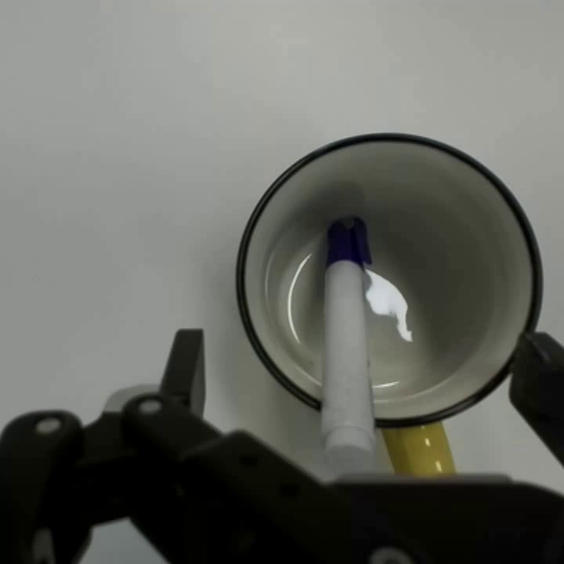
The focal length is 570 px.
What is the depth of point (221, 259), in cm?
27.2
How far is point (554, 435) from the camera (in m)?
0.139
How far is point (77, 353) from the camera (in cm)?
27.2
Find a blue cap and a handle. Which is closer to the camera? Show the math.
Blue cap: pixel (346, 232), depth ≈ 23.3 cm
Handle: pixel (419, 451), depth ≈ 17.9 cm
Compare the depths: 17.9 < 23.3
Closer to the camera: handle
